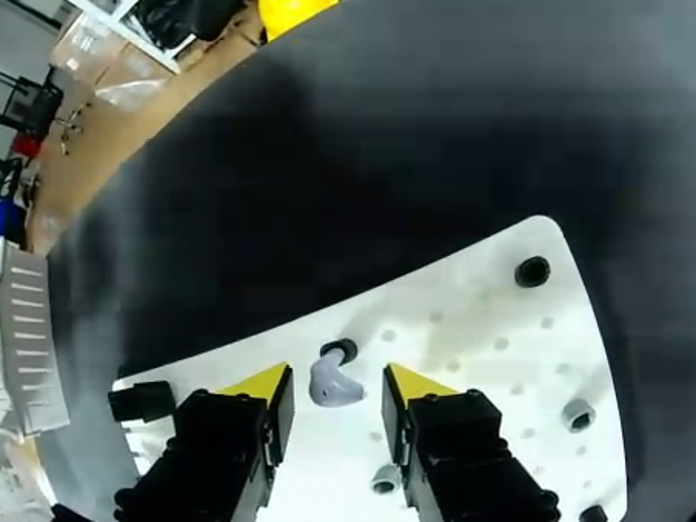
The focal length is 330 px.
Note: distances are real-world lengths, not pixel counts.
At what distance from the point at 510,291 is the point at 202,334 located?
160mm

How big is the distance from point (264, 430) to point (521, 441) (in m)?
0.10

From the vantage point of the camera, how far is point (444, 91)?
5.51 inches

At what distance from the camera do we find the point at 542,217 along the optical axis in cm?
11.2

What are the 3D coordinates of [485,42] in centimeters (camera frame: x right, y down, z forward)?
(7.4, -11.6, 13.4)

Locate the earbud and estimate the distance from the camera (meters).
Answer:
(330,388), 0.102 meters

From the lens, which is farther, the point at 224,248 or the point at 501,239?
the point at 224,248

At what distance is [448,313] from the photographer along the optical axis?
0.397 ft

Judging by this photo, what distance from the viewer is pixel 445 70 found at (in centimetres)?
14.1

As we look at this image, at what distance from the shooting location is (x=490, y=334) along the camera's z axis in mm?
114

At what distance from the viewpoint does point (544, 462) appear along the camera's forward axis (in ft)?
0.32

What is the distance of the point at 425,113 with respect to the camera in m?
0.14

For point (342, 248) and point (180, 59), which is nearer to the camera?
point (342, 248)

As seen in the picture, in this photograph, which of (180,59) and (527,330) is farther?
(180,59)

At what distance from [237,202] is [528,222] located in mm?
147

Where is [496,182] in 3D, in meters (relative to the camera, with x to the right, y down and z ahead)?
(0.064, -0.033, 0.127)

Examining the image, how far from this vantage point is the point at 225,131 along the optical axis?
0.19 m

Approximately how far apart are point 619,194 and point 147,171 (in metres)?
0.30
